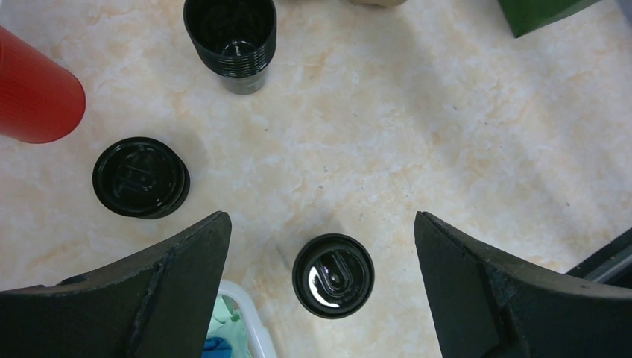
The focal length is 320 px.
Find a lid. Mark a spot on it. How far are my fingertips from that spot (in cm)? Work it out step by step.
Where the fingertips would meet: pixel (321, 221), depth ~ 14.9 cm
Lid: pixel (332, 272), depth ~ 33.5 cm
Forward = object depth - fingertip depth = 33.5 - 14.9 = 18.6 cm
Right of the fingertips ~ 1.2 cm
Down from the fingertips ~ 7.8 cm
Distance = sqrt(forward**2 + right**2 + down**2) = sqrt(18.6**2 + 1.2**2 + 7.8**2) = 20.2 cm
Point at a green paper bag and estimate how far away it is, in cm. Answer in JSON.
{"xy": [530, 16], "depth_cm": 48.8}
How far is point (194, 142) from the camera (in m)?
0.43
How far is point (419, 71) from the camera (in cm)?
49.1
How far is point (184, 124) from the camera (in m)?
0.43
